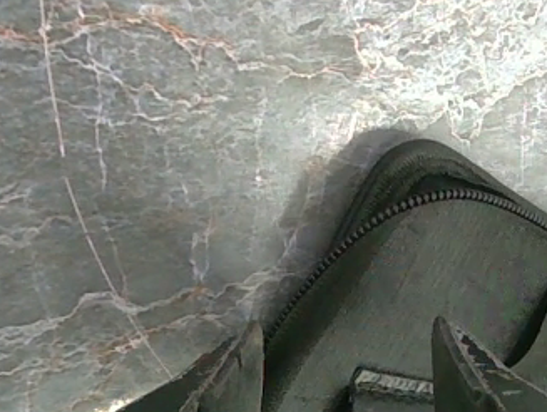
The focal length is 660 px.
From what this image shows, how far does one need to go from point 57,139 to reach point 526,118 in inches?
4.69

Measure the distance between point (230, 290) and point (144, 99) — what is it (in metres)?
0.045

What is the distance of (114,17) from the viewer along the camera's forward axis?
0.395 ft

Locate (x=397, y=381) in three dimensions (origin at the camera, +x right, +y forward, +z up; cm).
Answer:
(3.2, 16.5, -4.5)

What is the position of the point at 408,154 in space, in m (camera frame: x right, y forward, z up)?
(0.031, 0.151, 0.012)

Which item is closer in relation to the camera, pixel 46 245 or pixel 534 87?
pixel 46 245

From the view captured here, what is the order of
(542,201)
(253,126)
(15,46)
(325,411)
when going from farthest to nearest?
(542,201), (325,411), (253,126), (15,46)

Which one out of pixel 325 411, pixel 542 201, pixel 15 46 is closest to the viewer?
pixel 15 46

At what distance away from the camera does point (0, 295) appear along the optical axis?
0.124 meters

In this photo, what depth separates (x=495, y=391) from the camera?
3.75 inches

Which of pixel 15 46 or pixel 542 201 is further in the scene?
pixel 542 201

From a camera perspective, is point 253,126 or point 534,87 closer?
point 253,126

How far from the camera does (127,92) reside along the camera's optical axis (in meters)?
0.125

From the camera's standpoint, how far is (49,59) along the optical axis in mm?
118

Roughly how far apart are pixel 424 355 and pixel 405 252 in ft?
0.111

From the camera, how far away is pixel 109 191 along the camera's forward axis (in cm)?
12.8

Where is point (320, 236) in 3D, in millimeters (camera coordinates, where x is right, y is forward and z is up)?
(11, 153, -7)

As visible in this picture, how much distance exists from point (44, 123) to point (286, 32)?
0.050 metres

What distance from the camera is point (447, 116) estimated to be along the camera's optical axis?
0.528 feet

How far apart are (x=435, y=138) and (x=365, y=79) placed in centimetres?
2.7

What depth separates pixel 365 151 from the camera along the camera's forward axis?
15.2 cm

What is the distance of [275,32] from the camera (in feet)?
0.441

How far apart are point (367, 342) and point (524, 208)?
0.174ft
